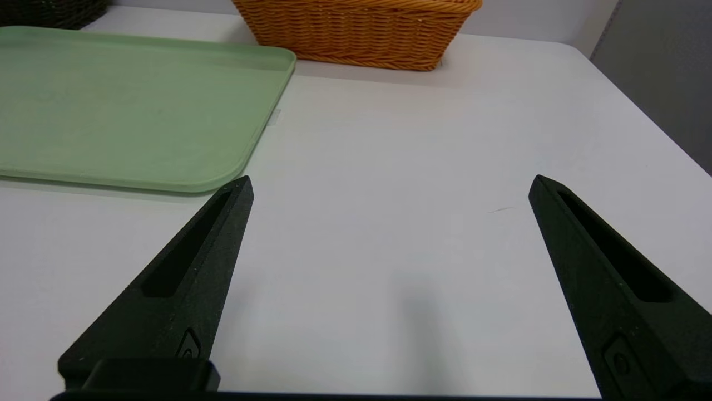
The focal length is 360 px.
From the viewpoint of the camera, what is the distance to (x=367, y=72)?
42.9 centimetres

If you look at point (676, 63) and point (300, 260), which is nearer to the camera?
point (300, 260)

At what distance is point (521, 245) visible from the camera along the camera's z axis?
0.242 metres

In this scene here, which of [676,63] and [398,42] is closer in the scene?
[398,42]

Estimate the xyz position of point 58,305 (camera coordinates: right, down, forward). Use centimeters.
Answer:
(-16.3, 5.5, 19.3)

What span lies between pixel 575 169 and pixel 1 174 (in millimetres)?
448

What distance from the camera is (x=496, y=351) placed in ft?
0.617

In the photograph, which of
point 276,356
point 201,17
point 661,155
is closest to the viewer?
point 276,356

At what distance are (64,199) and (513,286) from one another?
11.97 inches

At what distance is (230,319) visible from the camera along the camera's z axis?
193mm

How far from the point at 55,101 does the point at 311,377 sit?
0.357 meters

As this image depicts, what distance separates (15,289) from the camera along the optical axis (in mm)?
199

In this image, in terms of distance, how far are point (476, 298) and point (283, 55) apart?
363 millimetres

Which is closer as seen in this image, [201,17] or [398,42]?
[398,42]

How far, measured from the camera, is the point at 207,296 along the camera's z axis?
8.3cm

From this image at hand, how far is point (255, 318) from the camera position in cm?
19.4

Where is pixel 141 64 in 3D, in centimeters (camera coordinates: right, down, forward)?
(-24.5, -15.6, 40.3)

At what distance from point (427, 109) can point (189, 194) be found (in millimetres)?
239

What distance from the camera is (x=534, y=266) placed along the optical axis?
0.230 m

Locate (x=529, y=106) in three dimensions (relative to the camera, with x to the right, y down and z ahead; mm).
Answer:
(186, -105, 392)

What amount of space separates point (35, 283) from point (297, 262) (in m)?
0.147

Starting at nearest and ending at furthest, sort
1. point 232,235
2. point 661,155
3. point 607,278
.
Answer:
point 607,278 < point 232,235 < point 661,155

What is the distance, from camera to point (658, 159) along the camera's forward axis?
1.082 ft
